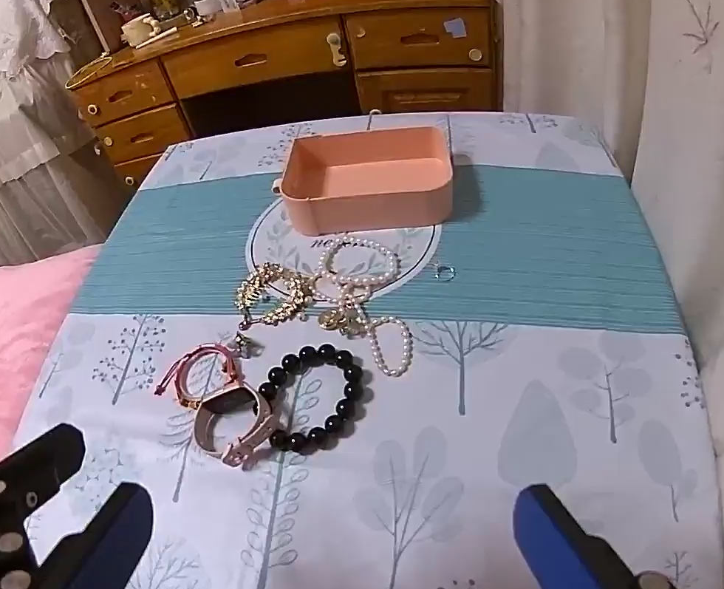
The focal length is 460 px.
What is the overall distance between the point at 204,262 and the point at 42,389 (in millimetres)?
236

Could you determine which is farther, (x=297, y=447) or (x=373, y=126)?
(x=373, y=126)

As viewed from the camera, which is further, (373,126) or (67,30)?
(67,30)

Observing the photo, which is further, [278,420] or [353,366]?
[353,366]

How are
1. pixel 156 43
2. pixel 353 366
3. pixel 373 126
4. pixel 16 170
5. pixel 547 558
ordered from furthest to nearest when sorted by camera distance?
pixel 16 170 → pixel 156 43 → pixel 373 126 → pixel 353 366 → pixel 547 558

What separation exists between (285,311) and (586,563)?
35.6 cm

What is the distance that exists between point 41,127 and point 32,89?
13.6 cm

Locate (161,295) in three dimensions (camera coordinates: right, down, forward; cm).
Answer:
(-21.6, -0.4, 45.7)

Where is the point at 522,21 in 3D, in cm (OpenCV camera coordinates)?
(27.0, -46.4, 62.0)

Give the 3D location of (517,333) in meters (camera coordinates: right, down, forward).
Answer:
(0.130, 0.030, 0.360)

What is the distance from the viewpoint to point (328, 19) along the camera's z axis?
3.047 ft

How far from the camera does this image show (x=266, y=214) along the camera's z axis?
0.511m

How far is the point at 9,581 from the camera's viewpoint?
0.053 meters

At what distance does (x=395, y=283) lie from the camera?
1.358 feet

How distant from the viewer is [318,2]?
96.5 centimetres

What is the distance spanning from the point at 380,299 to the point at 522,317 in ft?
0.413

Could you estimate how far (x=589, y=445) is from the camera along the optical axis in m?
0.289

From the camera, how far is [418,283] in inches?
16.12

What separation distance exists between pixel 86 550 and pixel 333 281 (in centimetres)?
36.0

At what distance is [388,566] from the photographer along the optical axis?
0.257 metres

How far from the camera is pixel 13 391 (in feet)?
1.932

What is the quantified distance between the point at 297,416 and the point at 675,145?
0.424 metres

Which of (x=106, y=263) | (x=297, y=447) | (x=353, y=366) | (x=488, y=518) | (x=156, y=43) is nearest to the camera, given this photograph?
(x=488, y=518)
